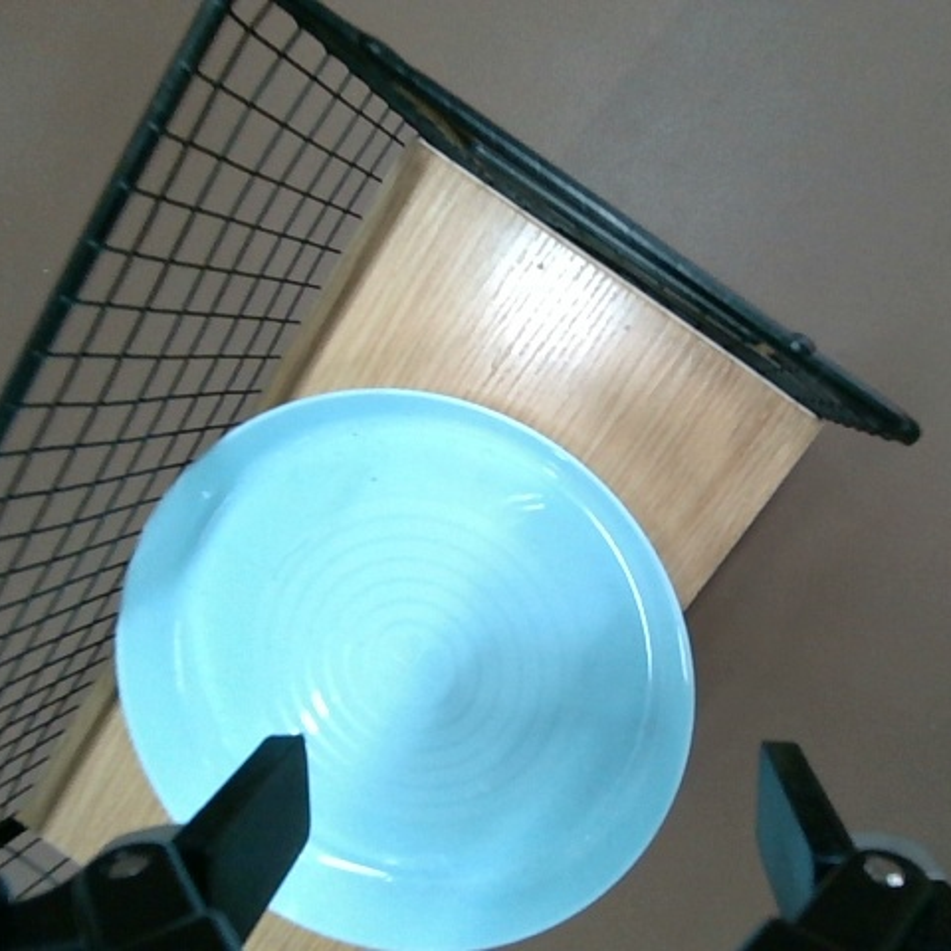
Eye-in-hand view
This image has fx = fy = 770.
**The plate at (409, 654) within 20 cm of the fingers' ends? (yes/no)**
Yes

